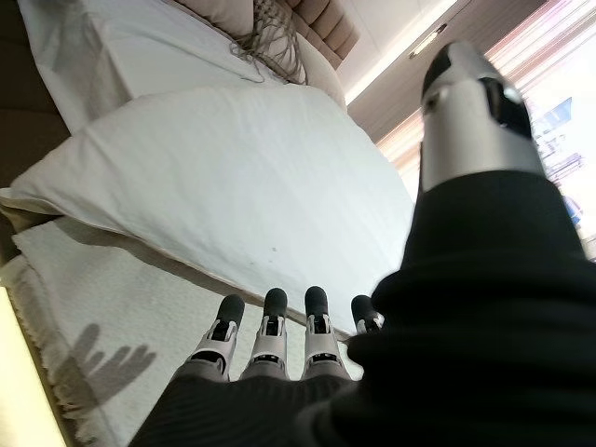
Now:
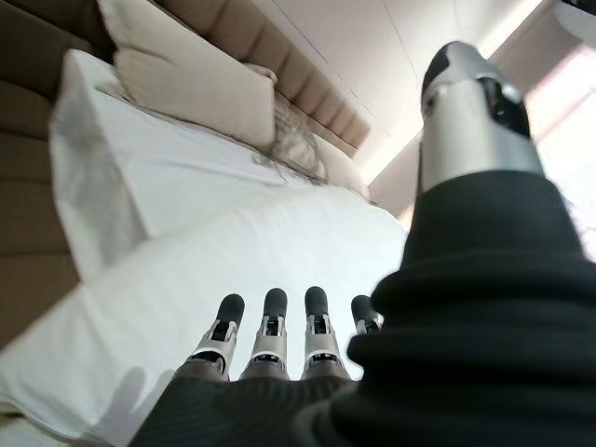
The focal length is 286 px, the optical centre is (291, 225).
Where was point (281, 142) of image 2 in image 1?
[260, 35]
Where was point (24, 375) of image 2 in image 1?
[48, 181]
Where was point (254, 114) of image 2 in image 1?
out of view
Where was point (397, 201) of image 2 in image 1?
[375, 124]
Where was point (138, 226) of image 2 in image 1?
[121, 90]
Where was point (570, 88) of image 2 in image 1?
[562, 17]
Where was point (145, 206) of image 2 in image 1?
[126, 72]
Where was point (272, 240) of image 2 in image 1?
[244, 115]
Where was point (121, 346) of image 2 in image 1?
[123, 167]
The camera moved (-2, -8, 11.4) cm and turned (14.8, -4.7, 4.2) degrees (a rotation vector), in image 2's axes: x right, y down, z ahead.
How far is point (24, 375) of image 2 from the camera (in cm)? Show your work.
Same point in image 1: (48, 181)
Lens distortion: small
With the camera's turn undone = (48, 181) rotated by (-14.8, 4.7, -4.2) degrees = (86, 272)
Disparity in y = 272 - 375 = -103 px
Pixels from centre = 272 - 225 = 47 px
Depth = (focal length * move down - pixels from centre * move ahead) / disparity = (286 * (-8) - 47 * 11.4) / (-103) = (-2288 - 535.8) / (-103) = -2823.8 / (-103) = 27.4 cm
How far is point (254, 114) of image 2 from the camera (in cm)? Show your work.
Same point in image 1: out of view, so can't triangulate
Depth by eye ~ 104.5 cm
